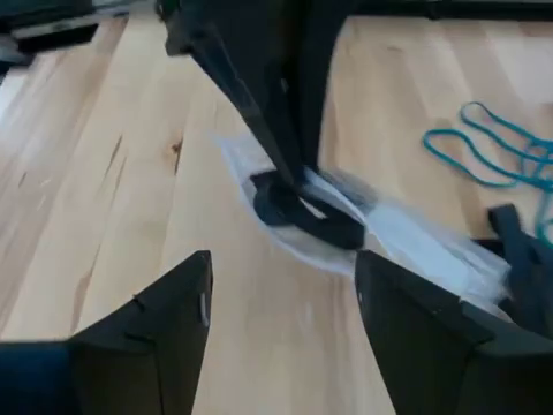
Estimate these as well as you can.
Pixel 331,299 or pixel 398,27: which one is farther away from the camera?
Pixel 398,27

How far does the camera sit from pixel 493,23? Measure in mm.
429 millimetres

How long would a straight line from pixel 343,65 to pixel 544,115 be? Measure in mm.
187 millimetres

